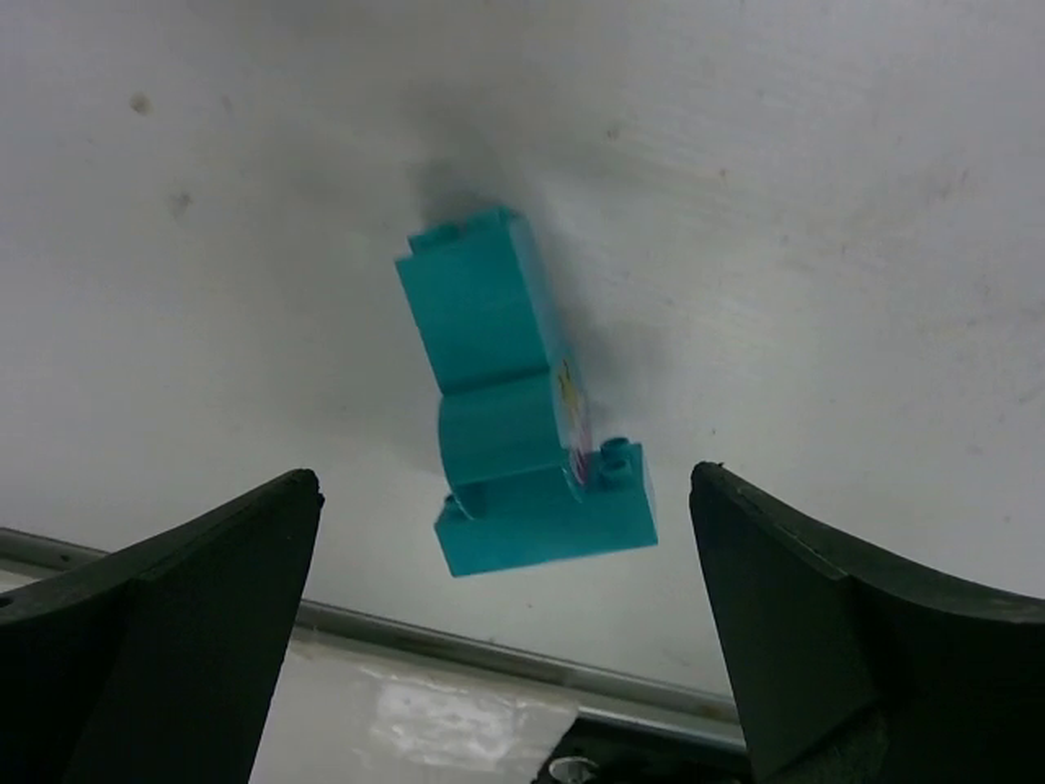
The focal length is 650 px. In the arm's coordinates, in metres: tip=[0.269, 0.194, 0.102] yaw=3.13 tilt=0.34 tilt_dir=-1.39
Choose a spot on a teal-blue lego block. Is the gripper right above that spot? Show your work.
Teal-blue lego block: pixel (534, 498)
Going straight down, the gripper lands at: (510, 429)
Error right in the image ≈ 0.006 m
Error up in the image ≈ -0.025 m
Image right, in the arm's axes = (cos(yaw), sin(yaw)) = (cos(3.13), sin(3.13)) = (-1.000, 0.012)
Image up, in the arm's axes = (-sin(yaw), cos(yaw)) = (-0.012, -1.000)
Move = error right · image right + error up · image up = 0.006 · (-1.000, 0.012) + (-0.025) · (-0.012, -1.000) = (-0.006, 0.025) m
New position = tip + move = (0.269, 0.194) + (-0.006, 0.025) = (0.263, 0.219) m
Length of the move = √((-0.006)² + 0.025²) = 0.026 m
Lined up (within 0.02 m)? 0.026 ≥ 0.02, so no
